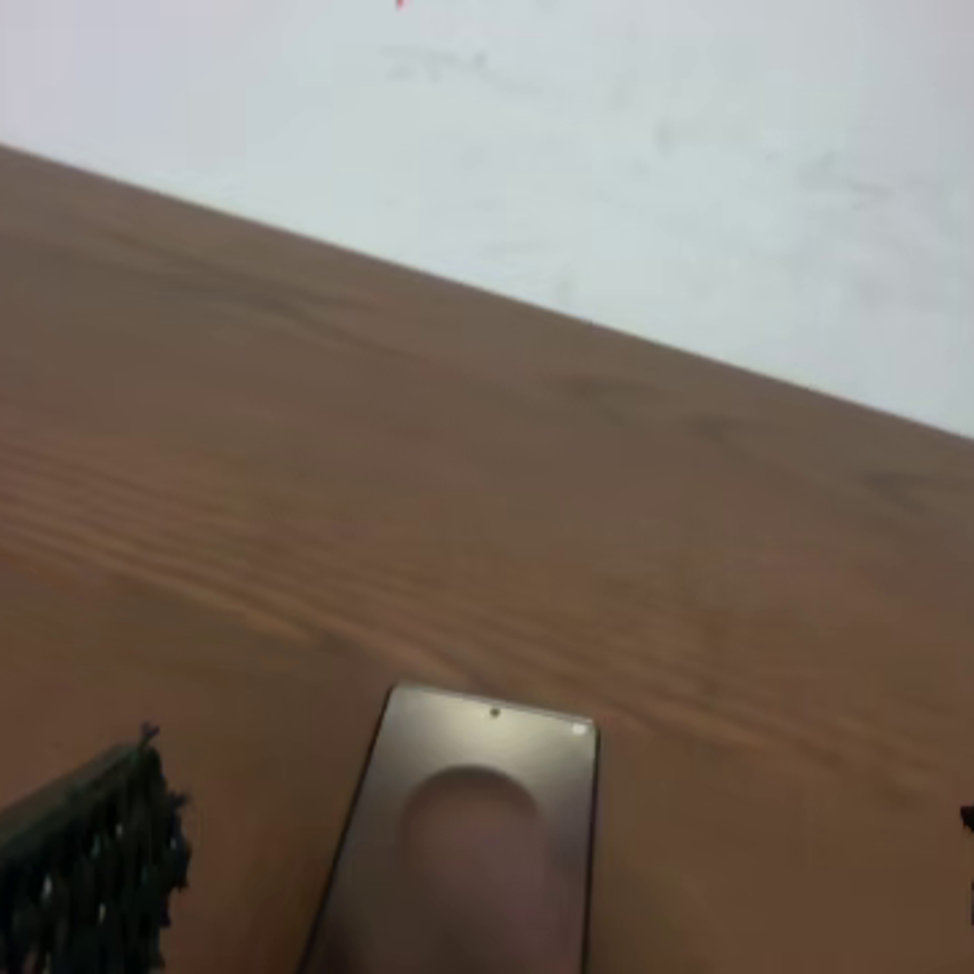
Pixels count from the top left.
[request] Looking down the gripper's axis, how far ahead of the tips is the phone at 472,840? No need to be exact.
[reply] 13 cm
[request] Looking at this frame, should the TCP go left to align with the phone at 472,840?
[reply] Yes
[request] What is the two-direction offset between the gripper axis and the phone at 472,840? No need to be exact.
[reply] Left by 4 cm and down by 15 cm
